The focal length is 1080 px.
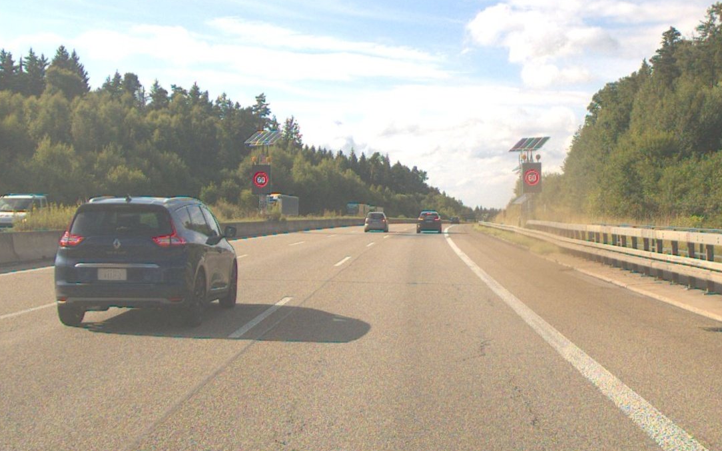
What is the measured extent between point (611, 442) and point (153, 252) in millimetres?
6524

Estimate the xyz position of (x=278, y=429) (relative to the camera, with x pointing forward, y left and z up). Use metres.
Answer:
(7.73, 0.59, -1.38)

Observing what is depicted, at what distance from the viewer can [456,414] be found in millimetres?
8244

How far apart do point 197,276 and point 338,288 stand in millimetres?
8349

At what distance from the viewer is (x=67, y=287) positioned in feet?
40.0

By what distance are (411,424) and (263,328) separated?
6695mm

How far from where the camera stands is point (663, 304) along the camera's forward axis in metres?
18.6

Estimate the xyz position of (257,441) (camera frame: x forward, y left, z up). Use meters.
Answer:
(7.21, 0.68, -1.36)

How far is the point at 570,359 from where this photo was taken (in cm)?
1142

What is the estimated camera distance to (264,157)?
79.4 meters

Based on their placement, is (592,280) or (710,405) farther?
(592,280)

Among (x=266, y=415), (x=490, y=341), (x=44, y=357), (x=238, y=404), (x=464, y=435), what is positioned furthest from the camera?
(x=490, y=341)

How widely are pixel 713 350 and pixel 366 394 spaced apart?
16.5ft

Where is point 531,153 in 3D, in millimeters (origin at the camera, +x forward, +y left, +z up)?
(77008, -12344, 4938)

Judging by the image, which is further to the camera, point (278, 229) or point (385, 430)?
point (278, 229)

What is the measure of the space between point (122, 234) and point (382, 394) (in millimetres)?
4371

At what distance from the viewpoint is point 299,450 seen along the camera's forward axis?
23.3 ft

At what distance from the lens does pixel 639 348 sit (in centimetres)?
1246

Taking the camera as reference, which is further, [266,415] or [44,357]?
[44,357]

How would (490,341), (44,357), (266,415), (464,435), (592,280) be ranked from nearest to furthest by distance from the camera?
(464,435), (266,415), (44,357), (490,341), (592,280)

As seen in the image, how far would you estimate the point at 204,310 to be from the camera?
584 inches

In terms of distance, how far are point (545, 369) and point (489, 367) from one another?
1.88 feet

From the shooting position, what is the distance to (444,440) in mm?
7257
